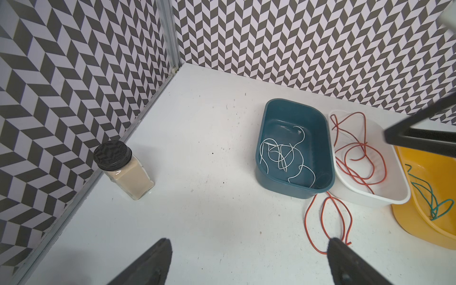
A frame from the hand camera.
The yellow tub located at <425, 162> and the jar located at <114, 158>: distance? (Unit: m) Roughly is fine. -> 0.78m
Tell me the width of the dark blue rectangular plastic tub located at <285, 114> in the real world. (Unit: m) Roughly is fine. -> 0.18m
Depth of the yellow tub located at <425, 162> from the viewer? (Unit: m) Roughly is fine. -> 0.48m
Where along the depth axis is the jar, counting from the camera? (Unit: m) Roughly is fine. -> 0.25m
